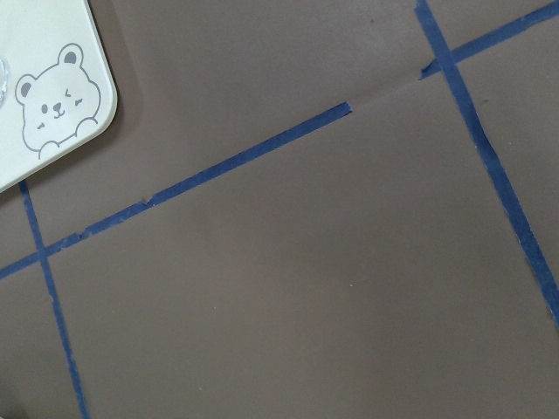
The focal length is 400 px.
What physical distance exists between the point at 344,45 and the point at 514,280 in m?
0.204

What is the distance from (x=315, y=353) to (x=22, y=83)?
15.34 inches

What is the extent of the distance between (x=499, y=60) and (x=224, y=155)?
212 millimetres

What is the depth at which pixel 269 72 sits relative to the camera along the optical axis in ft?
1.065

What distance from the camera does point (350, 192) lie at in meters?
0.301

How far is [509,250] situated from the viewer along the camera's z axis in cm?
26.6

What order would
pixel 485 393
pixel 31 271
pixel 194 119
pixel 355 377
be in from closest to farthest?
pixel 485 393 → pixel 355 377 → pixel 194 119 → pixel 31 271

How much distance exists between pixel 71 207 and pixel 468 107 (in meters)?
0.354

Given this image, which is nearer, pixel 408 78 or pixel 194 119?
pixel 408 78

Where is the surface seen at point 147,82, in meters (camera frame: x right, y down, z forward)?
(-0.120, -0.113, 0.362)

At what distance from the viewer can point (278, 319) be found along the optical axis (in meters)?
0.316

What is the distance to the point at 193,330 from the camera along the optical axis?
1.115 feet

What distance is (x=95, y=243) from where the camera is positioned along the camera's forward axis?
0.376 meters

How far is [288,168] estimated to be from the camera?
1.039 ft

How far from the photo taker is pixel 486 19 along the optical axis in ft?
0.899

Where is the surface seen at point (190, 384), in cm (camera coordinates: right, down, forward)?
(-7.5, 14.8, 33.9)

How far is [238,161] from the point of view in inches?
13.03

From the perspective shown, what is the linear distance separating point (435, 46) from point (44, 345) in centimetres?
43.4

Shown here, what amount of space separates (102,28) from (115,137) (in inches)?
4.19

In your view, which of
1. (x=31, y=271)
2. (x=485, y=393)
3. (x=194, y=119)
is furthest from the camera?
(x=31, y=271)

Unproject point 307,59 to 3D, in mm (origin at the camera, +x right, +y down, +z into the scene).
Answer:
(21, -116, 314)

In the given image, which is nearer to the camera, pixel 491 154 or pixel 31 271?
pixel 491 154

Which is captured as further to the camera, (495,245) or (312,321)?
(312,321)
